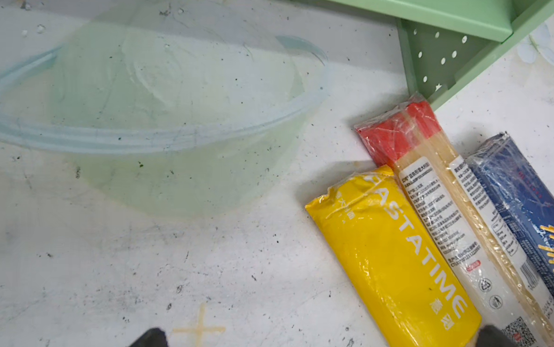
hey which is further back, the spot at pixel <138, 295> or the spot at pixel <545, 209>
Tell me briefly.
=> the spot at pixel <545, 209>
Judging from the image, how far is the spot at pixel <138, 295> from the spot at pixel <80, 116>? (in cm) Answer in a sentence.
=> It comes to 12.9 centimeters.
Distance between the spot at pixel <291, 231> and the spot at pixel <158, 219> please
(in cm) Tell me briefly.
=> 9.8 centimeters or so.
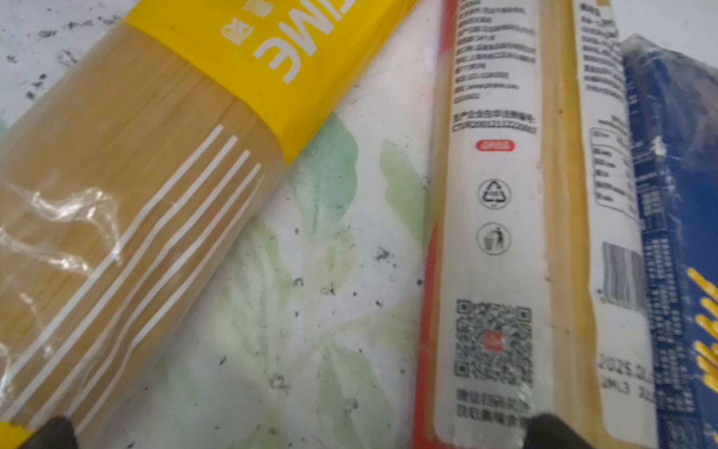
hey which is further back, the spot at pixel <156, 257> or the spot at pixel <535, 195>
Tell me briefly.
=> the spot at pixel <535, 195>
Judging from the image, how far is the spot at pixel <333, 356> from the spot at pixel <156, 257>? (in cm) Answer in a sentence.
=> It comes to 7.1 centimeters.
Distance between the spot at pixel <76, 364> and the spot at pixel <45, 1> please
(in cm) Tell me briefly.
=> 13.4 centimeters or so.
